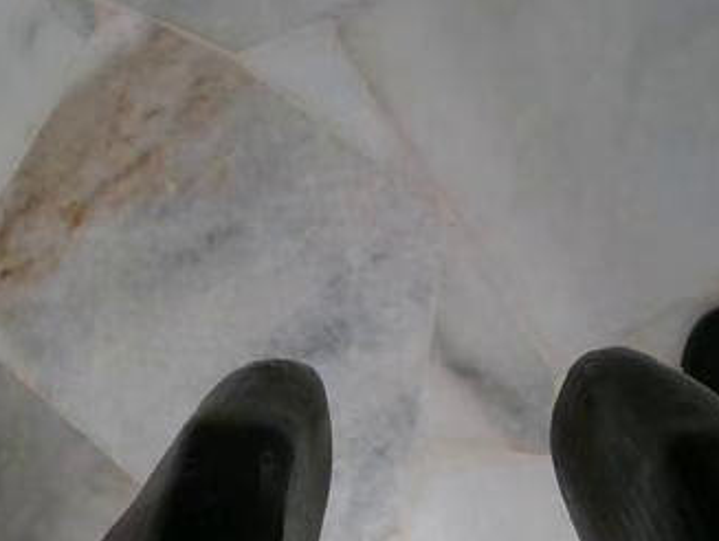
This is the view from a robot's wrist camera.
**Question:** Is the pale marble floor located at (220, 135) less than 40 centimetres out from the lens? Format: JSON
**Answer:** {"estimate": false}

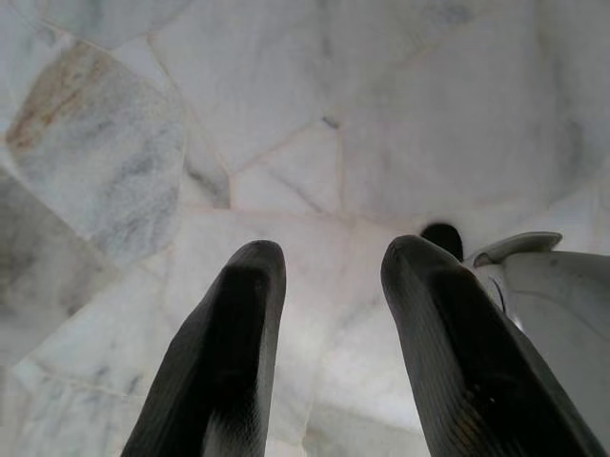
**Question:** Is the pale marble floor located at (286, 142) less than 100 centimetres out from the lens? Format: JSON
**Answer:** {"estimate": true}

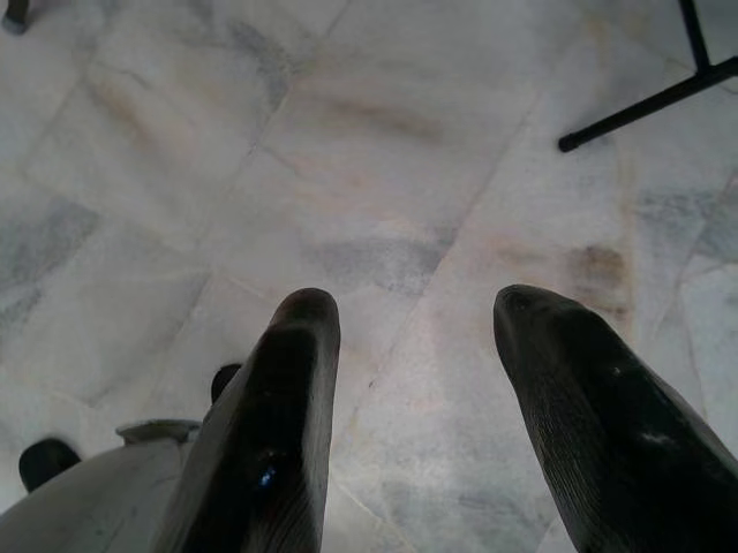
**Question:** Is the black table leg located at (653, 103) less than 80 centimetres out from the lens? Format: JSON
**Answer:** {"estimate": true}

